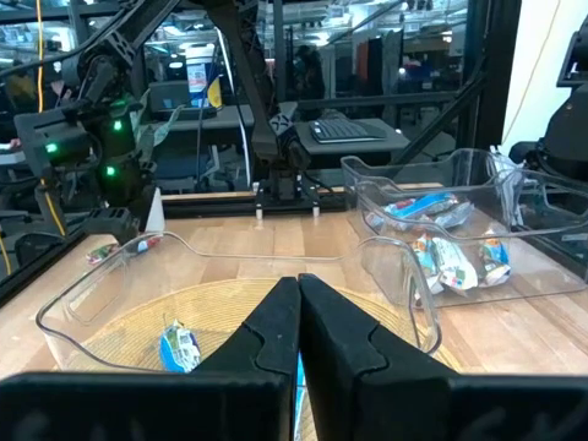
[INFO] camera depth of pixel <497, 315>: 435 mm
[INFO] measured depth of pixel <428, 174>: 748 mm
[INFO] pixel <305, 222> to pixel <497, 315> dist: 367 mm
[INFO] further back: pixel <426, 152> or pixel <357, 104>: pixel <357, 104>
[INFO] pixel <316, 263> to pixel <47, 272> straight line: 395 mm
